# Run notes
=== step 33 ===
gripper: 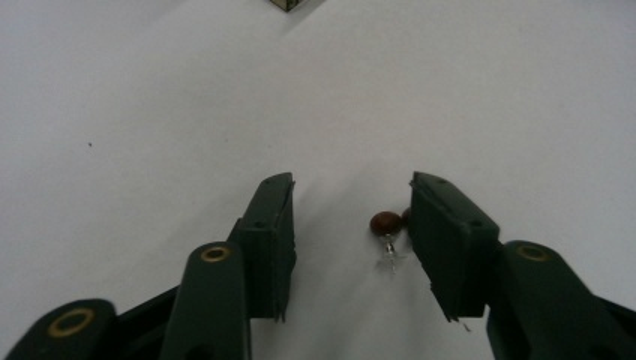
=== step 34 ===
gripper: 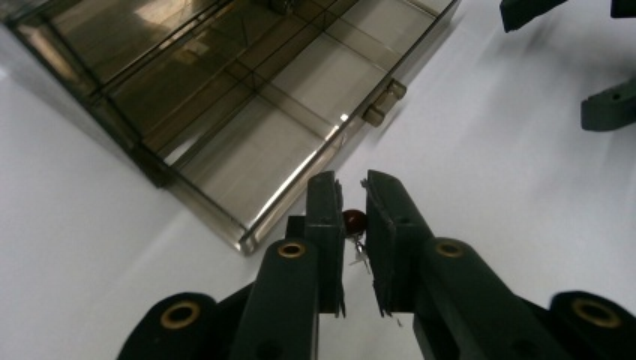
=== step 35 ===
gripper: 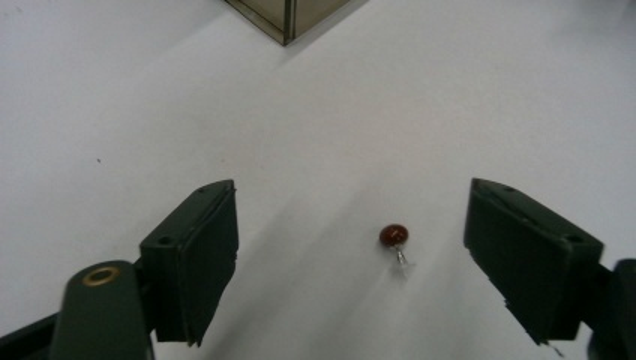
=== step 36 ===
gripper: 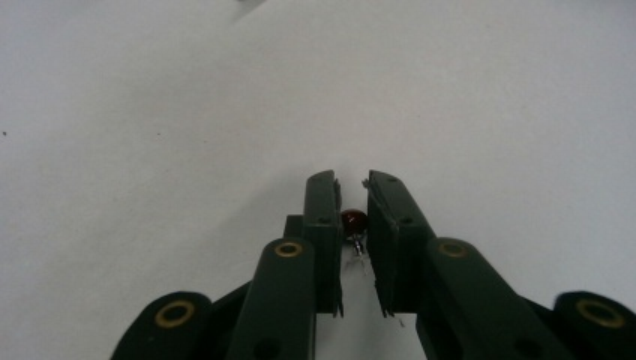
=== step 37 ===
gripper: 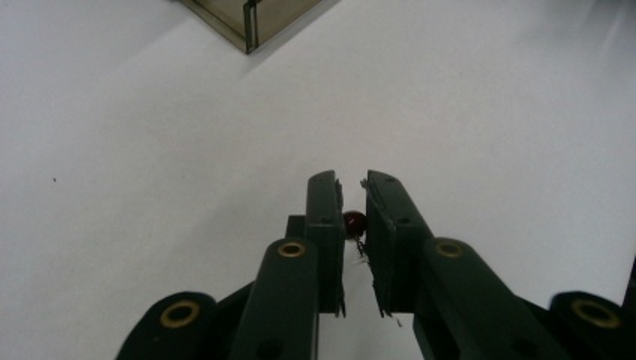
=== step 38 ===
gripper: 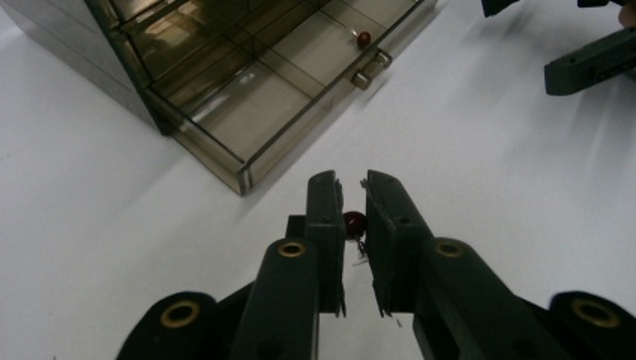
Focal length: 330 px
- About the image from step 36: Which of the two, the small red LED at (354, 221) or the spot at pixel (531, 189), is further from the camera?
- the spot at pixel (531, 189)
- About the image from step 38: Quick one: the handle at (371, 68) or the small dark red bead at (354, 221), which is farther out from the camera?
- the handle
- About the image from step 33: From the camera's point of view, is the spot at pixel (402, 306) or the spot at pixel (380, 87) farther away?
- the spot at pixel (380, 87)
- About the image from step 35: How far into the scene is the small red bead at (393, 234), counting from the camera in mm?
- 123 mm
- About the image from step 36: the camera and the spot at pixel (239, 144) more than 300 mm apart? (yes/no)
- no
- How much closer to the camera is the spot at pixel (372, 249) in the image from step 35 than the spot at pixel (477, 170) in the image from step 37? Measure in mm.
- 29 mm
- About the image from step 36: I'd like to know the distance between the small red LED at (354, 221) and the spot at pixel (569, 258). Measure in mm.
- 86 mm
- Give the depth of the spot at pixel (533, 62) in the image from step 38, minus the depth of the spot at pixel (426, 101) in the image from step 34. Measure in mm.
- 38 mm
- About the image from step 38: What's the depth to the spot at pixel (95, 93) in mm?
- 200 mm
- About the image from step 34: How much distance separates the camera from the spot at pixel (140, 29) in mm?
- 116 mm
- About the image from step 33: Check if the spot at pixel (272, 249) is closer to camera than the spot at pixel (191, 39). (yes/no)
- yes
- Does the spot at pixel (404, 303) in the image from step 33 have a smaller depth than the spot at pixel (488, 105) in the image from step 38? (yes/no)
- yes
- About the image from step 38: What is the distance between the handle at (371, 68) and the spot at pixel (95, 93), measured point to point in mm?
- 173 mm
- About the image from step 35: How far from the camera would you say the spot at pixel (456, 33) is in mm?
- 193 mm
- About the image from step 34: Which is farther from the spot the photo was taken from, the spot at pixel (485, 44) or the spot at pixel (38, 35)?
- the spot at pixel (485, 44)
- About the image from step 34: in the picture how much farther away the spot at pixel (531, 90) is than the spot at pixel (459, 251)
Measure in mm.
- 159 mm
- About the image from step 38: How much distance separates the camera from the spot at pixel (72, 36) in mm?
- 156 mm
